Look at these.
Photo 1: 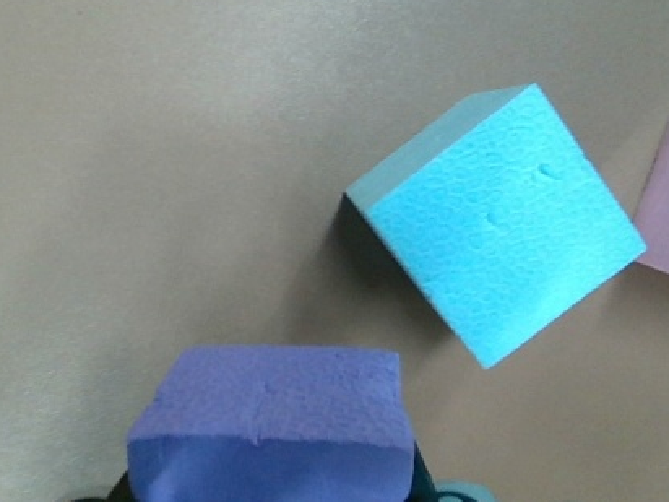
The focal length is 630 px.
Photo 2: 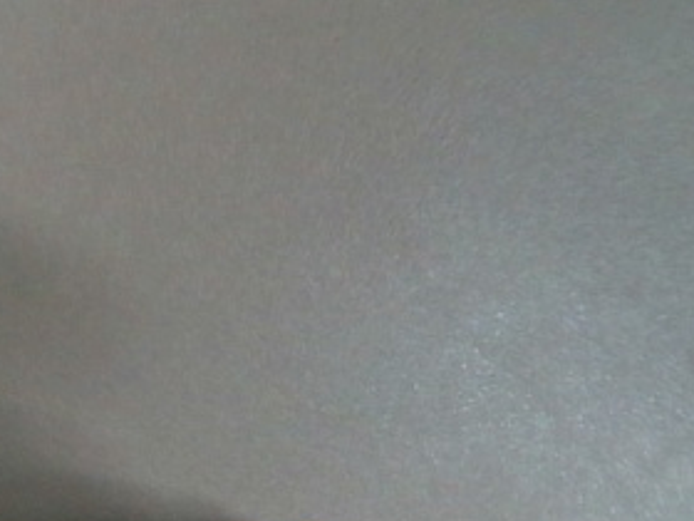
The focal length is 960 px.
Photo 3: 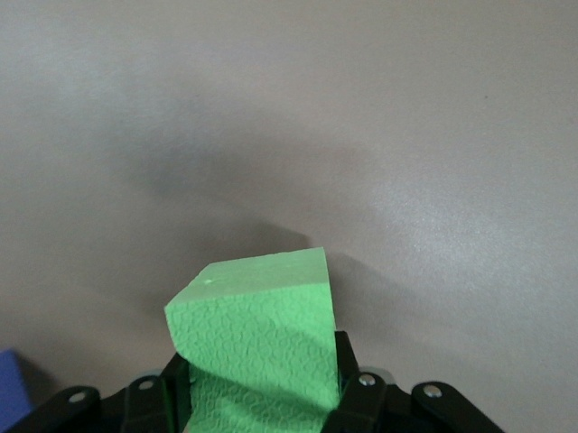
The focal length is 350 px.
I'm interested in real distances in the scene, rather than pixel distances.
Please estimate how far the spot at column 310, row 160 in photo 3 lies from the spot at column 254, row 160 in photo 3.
0.032 m
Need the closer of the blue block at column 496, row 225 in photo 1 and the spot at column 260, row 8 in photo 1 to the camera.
the blue block at column 496, row 225 in photo 1
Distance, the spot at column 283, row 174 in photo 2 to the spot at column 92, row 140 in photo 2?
0.040 m
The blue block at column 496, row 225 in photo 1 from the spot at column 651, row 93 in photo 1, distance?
0.106 m
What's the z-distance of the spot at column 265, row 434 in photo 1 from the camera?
0.120 m
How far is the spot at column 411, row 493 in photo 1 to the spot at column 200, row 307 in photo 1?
0.132 m
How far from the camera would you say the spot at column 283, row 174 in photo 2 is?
0.203 m
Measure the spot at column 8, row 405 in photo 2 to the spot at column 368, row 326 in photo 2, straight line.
0.077 m
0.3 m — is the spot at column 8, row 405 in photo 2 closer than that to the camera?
yes
